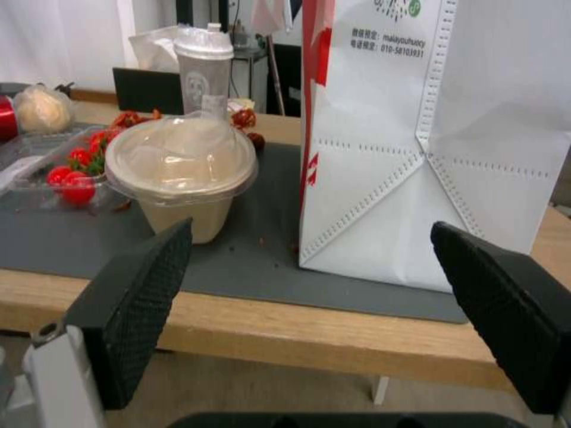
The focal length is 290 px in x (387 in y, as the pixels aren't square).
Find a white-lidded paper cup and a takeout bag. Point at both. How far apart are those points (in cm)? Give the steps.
White-lidded paper cup: at (203, 68), depth ≈ 42.2 cm
Takeout bag: at (429, 136), depth ≈ 23.7 cm
Gap across the image ≈ 26.5 cm
Depth gap = 42.2 - 23.7 = 18.5 cm
Total distance = sqrt(gap across the image^2 + depth gap^2) = sqrt(26.5^2 + 18.5^2) = 32.3 cm
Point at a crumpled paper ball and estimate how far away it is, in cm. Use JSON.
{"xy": [40, 109], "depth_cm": 53.1}
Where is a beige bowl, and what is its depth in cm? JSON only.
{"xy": [181, 172], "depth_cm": 27.8}
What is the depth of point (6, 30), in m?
0.783
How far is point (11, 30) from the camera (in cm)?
78.3
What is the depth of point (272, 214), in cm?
36.9
